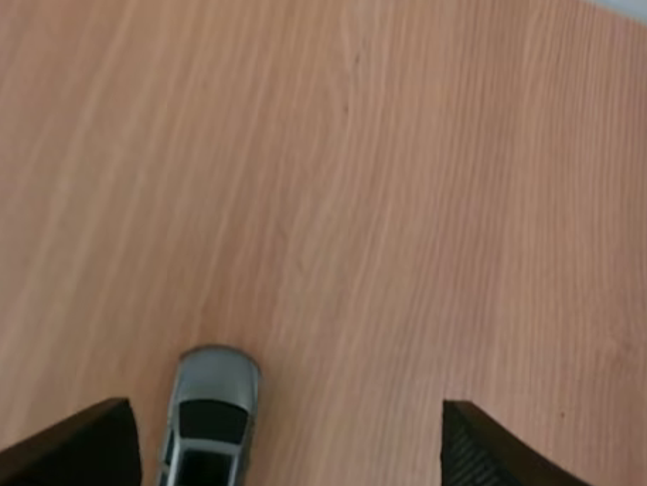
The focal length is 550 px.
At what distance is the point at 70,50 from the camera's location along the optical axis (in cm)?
19.7

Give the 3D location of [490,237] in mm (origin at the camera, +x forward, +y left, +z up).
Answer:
(215, -66, 2)

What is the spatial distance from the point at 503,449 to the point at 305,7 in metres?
0.189

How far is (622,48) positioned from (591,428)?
0.176 meters

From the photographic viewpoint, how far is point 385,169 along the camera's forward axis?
21.2cm

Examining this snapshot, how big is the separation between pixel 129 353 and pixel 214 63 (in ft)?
0.356

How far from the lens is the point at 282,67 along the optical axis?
8.40 inches

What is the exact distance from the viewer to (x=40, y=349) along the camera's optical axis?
170mm

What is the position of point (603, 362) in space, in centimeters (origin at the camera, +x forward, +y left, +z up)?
(21.2, -11.2, -4.8)

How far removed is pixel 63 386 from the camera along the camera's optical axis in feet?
0.555

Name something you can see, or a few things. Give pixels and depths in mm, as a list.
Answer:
- car (200, 462): 152 mm

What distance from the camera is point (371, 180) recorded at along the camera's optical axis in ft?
0.688

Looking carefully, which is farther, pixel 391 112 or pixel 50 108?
pixel 391 112

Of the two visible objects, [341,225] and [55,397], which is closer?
[55,397]

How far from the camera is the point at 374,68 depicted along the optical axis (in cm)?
22.2

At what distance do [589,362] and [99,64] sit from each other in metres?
0.214

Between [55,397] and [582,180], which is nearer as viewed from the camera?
[55,397]

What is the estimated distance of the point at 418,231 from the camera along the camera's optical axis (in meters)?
0.208
